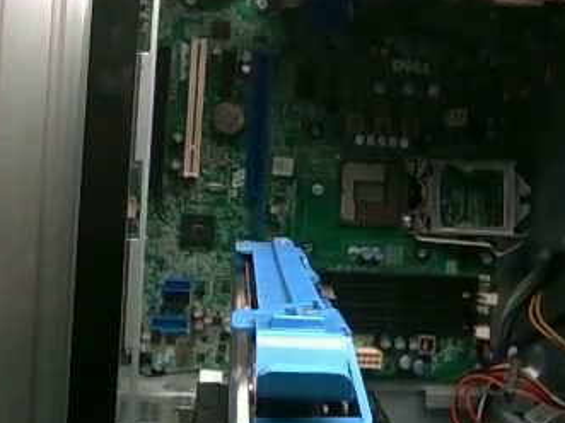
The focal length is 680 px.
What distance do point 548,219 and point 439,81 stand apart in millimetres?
109

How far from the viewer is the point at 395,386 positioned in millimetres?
465

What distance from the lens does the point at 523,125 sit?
44.5cm

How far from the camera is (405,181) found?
0.44 metres

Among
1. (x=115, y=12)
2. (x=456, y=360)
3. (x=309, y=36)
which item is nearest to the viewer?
(x=115, y=12)

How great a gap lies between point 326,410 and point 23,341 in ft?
1.17

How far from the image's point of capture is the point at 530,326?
18.15 inches

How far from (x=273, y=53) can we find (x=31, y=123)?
0.533 feet

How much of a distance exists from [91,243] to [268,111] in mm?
192

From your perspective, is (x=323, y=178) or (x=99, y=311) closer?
(x=99, y=311)

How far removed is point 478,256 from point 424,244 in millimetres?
37

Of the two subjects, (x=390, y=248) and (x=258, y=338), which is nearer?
(x=258, y=338)

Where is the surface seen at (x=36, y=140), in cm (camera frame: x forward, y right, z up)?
(42.3, -15.9, 4.6)

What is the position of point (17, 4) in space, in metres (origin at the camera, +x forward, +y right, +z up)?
(0.416, -0.171, 0.134)

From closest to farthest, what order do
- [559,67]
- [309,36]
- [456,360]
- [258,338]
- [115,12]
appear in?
[258,338] < [115,12] < [559,67] < [309,36] < [456,360]

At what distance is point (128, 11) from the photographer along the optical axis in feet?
0.85

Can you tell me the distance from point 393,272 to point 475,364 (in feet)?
0.27

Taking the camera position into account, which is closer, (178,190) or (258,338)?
(258,338)

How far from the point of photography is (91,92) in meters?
0.26

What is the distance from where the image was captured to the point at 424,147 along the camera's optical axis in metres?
0.44

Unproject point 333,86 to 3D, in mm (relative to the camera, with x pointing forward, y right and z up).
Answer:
(433, 33, 81)

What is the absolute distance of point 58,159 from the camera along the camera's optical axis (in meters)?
0.43

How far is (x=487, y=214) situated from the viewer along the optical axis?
1.445 feet
